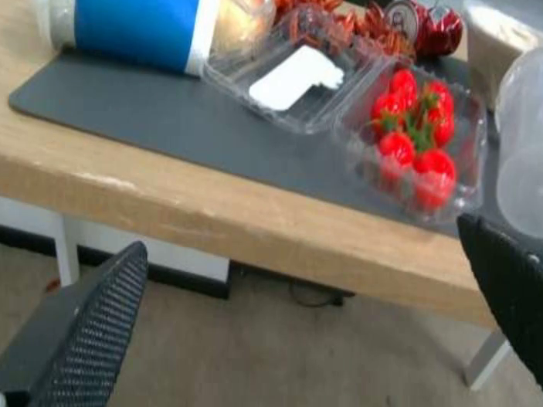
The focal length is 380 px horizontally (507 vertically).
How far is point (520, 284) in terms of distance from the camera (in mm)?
87

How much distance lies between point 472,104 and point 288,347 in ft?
2.663

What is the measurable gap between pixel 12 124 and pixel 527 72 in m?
0.372

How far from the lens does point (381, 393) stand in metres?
1.032

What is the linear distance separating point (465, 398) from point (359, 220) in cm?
109.1

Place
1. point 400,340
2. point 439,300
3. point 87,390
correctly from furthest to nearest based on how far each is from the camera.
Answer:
point 400,340 → point 439,300 → point 87,390

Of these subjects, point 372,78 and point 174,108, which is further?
point 372,78

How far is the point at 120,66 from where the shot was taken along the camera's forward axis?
10.79 inches

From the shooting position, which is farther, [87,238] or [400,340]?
[400,340]

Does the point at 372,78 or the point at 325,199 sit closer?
the point at 325,199

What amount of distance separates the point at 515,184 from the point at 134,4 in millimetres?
272

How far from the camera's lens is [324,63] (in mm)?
351

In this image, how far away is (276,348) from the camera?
3.435 ft

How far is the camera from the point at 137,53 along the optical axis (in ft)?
0.891

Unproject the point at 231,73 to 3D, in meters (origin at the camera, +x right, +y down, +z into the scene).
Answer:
(-0.031, -0.076, 0.295)

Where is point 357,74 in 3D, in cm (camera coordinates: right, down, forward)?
(8.2, -9.1, 35.8)

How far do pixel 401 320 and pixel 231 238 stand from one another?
3.839 feet

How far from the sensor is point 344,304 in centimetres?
122.1

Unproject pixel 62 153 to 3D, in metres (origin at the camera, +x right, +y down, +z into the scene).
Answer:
(-0.111, -0.020, 0.197)

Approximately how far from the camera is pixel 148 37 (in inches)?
10.38

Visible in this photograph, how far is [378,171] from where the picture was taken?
0.226 m

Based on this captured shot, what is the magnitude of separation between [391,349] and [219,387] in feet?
1.769

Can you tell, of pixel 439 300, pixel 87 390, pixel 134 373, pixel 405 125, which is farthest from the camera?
pixel 134 373
